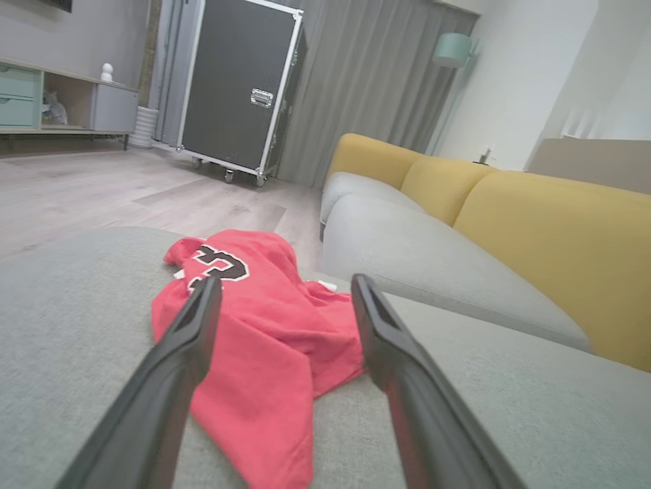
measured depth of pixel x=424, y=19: 3.32 metres
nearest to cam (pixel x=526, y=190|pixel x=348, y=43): pixel x=526, y=190
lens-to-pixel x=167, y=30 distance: 3.03 metres
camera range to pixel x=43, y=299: 0.25 metres
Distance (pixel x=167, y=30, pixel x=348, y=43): 1.74 metres
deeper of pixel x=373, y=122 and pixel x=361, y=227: pixel x=373, y=122
